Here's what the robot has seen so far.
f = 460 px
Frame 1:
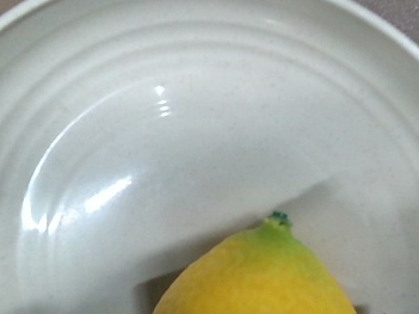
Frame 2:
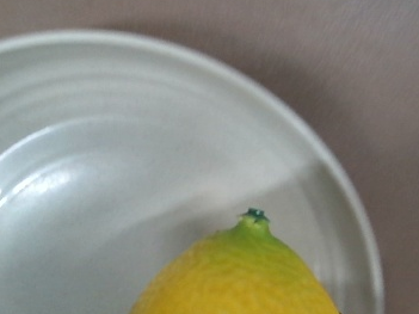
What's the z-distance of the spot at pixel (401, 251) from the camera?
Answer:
roughly 6.7 inches
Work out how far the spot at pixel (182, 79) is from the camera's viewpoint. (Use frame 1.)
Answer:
roughly 5.7 inches
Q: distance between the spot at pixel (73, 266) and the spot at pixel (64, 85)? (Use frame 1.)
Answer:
roughly 2.4 inches
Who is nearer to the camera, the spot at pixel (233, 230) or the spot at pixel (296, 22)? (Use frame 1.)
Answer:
the spot at pixel (296, 22)
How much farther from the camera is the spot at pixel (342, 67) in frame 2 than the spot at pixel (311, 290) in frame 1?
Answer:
1.8 inches
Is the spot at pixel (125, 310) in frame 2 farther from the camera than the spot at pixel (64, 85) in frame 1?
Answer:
yes
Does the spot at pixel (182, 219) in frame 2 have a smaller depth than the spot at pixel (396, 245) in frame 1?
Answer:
no
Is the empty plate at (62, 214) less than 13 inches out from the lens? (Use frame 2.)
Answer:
yes
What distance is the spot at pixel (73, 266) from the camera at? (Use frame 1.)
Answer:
roughly 6.4 inches
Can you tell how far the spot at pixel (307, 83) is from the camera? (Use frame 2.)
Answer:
roughly 6.4 inches
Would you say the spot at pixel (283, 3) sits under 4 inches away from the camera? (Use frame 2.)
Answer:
no
